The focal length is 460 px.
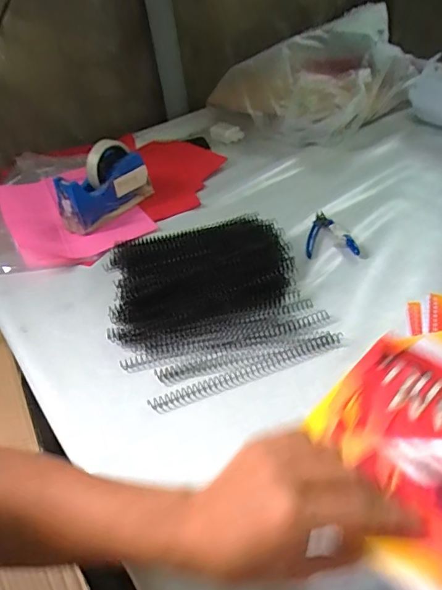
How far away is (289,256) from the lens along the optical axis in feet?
1.955

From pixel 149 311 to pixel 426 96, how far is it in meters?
0.687

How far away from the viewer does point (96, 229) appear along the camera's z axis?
739mm

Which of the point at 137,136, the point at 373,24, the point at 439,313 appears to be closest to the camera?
the point at 439,313

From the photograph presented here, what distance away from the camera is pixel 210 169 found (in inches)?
34.22

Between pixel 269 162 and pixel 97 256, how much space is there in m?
0.378

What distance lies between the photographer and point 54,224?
746 millimetres

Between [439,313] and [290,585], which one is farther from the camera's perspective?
[439,313]

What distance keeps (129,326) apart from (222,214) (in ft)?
0.872

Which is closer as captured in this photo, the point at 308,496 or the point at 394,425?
the point at 308,496

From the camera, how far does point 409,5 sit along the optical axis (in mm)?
1422

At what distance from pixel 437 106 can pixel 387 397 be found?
683mm

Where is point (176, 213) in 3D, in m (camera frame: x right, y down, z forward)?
(-0.073, -0.135, 0.753)

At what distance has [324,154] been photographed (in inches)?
32.66

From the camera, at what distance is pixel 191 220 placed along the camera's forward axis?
709mm

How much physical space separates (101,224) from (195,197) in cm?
16.3

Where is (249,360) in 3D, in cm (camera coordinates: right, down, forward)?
(3.2, 7.2, 50.4)

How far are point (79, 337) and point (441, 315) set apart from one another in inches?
15.75

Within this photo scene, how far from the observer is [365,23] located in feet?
4.232

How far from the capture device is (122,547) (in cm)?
27.6

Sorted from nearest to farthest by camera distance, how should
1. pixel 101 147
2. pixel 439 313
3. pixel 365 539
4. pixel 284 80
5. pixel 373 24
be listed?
pixel 365 539 → pixel 439 313 → pixel 101 147 → pixel 284 80 → pixel 373 24

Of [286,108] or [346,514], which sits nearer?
[346,514]

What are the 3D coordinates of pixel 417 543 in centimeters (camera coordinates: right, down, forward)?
(10.5, 13.3, 24.4)
